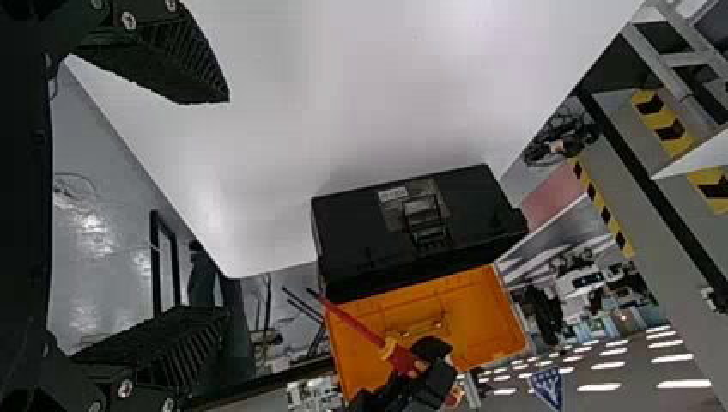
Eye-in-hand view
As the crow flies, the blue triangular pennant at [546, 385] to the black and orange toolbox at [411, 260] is 521.7 cm.
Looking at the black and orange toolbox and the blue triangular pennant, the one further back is the blue triangular pennant.
